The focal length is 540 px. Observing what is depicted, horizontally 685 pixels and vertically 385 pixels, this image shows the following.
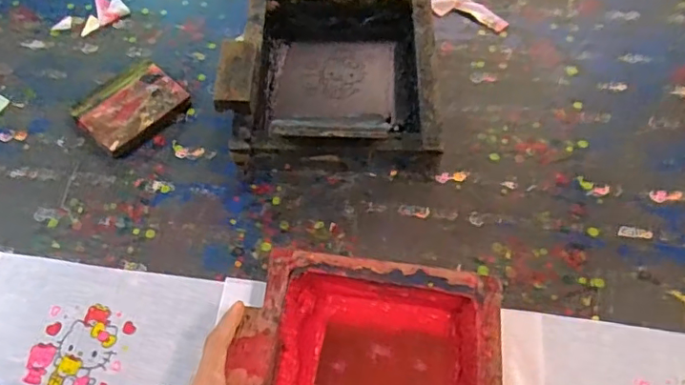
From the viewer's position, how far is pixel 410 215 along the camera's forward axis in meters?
0.586

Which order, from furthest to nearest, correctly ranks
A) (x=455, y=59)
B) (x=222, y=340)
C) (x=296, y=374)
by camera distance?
1. (x=455, y=59)
2. (x=296, y=374)
3. (x=222, y=340)

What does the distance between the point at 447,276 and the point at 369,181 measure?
153 millimetres

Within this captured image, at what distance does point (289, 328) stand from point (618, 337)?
0.311 meters

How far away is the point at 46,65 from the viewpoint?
703 millimetres

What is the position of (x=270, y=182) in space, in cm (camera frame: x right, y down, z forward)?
(-8.2, -1.1, 60.8)

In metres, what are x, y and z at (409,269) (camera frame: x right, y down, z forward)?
(0.063, 0.073, 0.511)

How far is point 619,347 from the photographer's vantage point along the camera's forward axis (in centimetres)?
51.0

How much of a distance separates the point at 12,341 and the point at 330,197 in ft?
1.159

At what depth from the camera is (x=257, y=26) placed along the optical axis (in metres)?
0.673

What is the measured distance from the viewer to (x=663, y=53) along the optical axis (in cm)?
68.7

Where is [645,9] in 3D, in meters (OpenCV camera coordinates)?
(0.398, -0.241, 0.725)

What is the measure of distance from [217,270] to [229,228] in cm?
5.0

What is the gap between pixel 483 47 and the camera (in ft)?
2.321

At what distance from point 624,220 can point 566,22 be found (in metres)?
0.292

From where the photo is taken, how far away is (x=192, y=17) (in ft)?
2.435

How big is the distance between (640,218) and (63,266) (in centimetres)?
61.2

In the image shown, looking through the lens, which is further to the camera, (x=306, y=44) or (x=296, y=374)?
(x=306, y=44)

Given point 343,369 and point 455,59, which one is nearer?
point 343,369

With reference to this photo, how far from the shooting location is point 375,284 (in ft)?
1.674

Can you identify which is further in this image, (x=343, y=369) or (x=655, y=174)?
(x=655, y=174)

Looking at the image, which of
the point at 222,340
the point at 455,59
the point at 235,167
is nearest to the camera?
the point at 222,340

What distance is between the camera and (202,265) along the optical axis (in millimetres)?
564
